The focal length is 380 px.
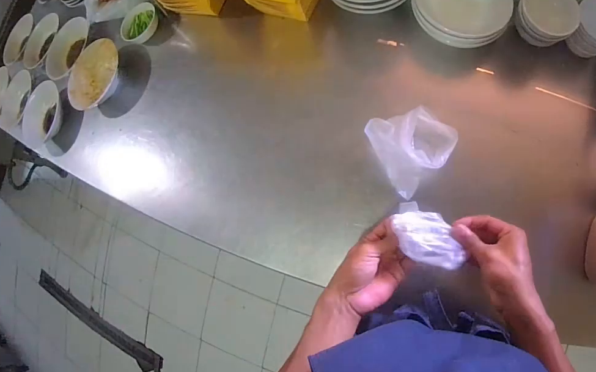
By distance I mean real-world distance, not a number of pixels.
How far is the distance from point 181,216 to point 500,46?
2.196 feet

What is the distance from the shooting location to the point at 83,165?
73.3cm

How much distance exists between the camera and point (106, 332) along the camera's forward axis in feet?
5.41

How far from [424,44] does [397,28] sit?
0.06 meters

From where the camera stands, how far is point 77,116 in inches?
30.02

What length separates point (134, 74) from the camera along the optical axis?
2.394 ft

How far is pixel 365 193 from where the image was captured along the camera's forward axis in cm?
57.8

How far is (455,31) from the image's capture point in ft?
1.73

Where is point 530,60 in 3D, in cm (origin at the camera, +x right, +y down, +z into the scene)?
(43.2, -24.4, 58.6)

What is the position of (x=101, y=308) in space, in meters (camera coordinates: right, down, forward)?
(-1.051, 0.614, 1.672)

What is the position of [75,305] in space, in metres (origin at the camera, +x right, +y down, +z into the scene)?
(-1.280, 0.646, 1.734)

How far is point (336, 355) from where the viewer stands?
0.32 meters

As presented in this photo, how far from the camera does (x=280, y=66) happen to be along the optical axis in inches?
25.59

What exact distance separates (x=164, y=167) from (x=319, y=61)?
34.1cm

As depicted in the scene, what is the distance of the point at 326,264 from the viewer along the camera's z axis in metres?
0.58
